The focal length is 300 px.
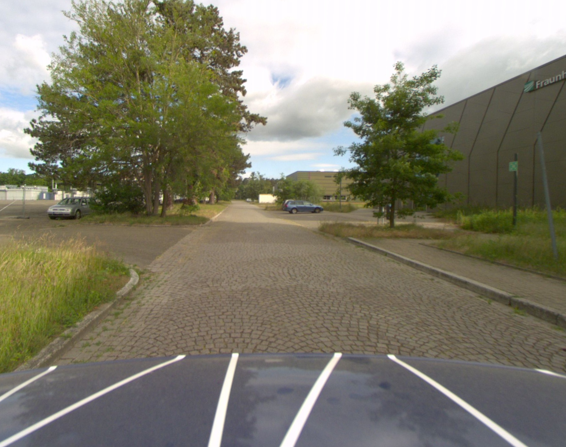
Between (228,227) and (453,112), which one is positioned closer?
(228,227)

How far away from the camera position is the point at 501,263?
26.4ft

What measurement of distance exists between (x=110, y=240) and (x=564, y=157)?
997 inches

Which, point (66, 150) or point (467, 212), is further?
point (467, 212)

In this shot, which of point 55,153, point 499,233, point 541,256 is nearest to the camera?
point 541,256

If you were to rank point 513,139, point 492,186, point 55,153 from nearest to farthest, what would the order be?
point 55,153 → point 513,139 → point 492,186

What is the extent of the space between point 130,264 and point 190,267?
5.33 feet

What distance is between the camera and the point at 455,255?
9.43m

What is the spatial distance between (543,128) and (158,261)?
2492 cm

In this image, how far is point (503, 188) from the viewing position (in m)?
24.9

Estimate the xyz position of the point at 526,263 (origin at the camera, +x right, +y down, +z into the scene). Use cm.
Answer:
(520, 82, 768)

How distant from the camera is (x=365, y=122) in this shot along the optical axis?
14984 millimetres

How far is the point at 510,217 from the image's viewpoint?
1690 cm

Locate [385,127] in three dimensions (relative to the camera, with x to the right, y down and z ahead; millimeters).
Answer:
(4213, -4120, 13539)

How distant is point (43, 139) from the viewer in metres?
19.1

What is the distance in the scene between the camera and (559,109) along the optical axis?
68.1ft

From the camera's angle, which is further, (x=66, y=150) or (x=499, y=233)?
(x=66, y=150)

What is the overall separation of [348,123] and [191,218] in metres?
10.8

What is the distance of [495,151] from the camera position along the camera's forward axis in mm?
25282

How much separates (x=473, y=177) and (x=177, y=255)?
26.6m

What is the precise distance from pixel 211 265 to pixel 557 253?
758cm

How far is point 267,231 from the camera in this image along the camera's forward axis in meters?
15.0

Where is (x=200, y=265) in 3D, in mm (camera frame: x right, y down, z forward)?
(-2083, 1036, 7306)
